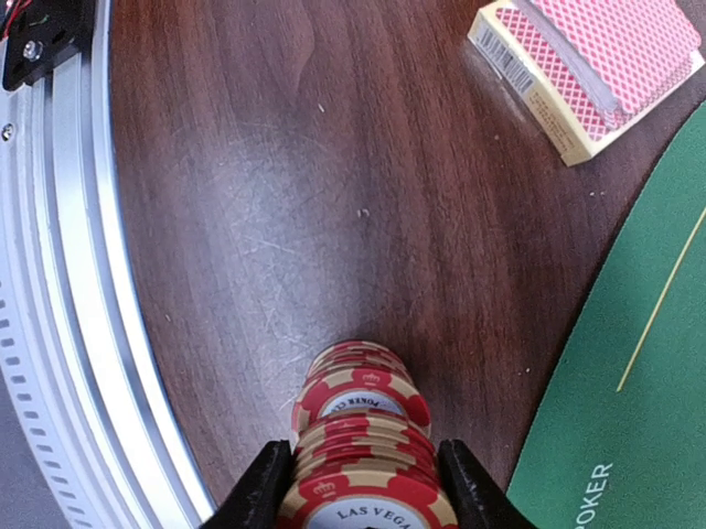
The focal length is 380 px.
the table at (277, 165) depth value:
13.2 centimeters
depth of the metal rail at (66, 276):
14.1 centimeters
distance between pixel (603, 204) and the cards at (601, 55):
6.0 centimeters
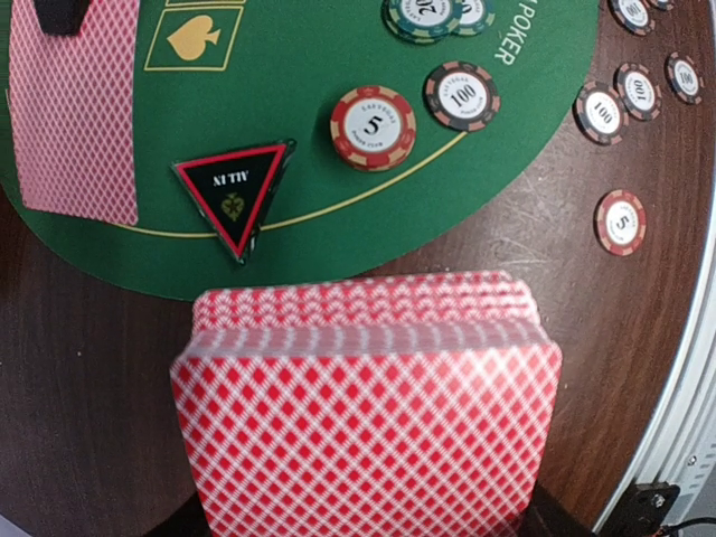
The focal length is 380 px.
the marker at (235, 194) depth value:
17.6 centimeters
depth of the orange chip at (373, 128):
16.6 centimeters
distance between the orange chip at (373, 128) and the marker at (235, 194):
7.4 centimeters
